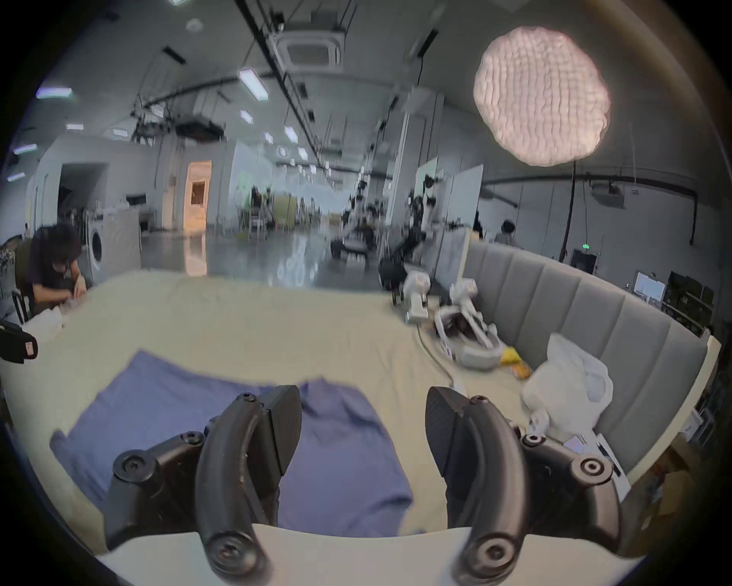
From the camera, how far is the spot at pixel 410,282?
Close to 859 millimetres.
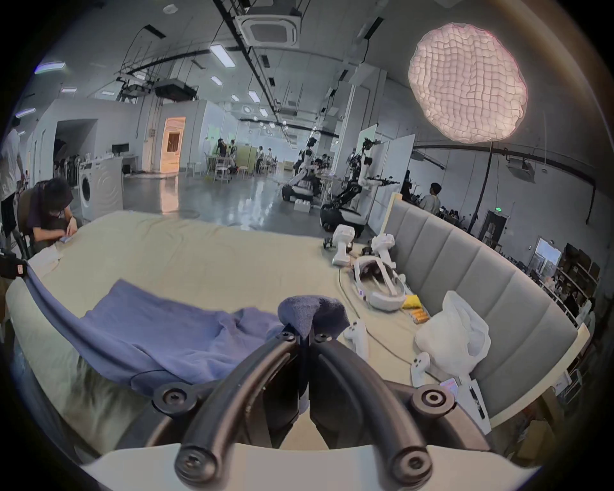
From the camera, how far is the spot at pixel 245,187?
Close to 4643 millimetres.
